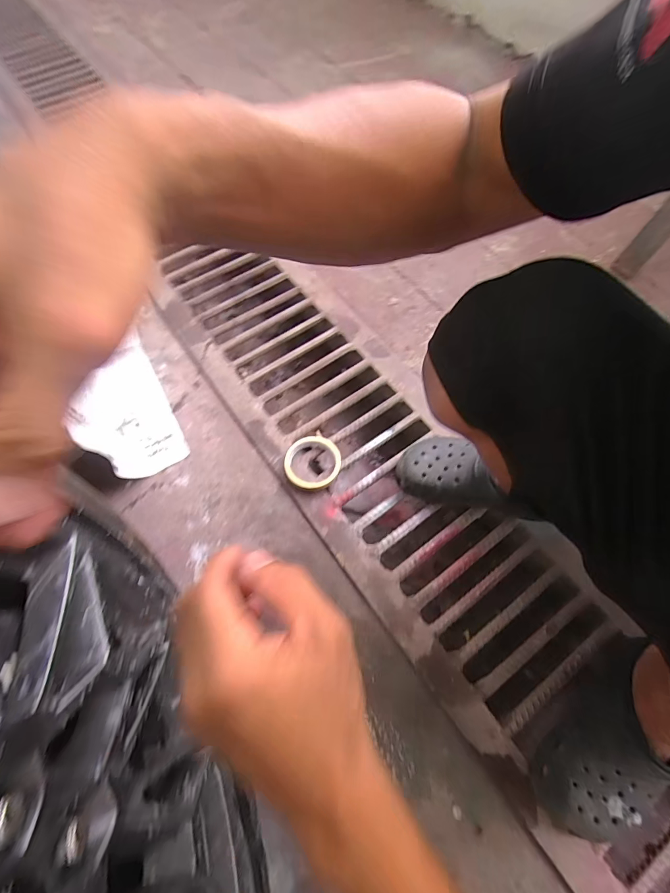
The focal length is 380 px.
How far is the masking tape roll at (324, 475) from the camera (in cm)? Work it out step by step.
Edges: (283, 463), (342, 463)
Real size ≈ 9.8 cm
Size in pixels = 342 − 283 = 59 px
Distance from the camera = focal length × real size / size in pixels = 380 × 9.8 / 59 = 63.1 cm
